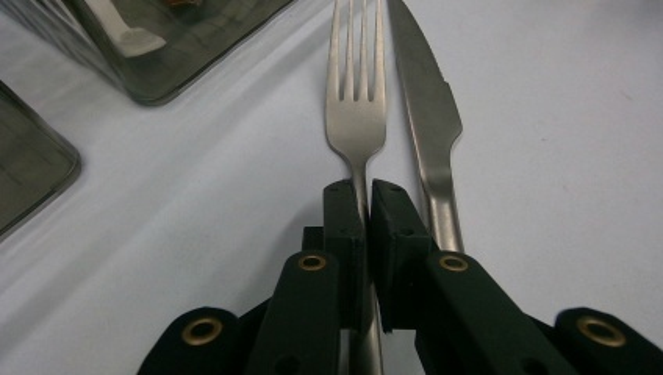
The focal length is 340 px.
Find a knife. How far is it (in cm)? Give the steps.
Position in the image: (429, 127)
Edges: (412, 128), (460, 118)
Size in pixels = √((460 − 412)² + (128 − 118)²) = 49 px
True size ≈ 2.0 cm
Depth = focal length × true size ÷ size in pixels = 340 × 2.0 ÷ 49 = 13.9 cm
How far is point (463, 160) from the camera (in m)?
0.13
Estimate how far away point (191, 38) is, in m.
0.13
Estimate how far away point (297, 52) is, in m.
0.15
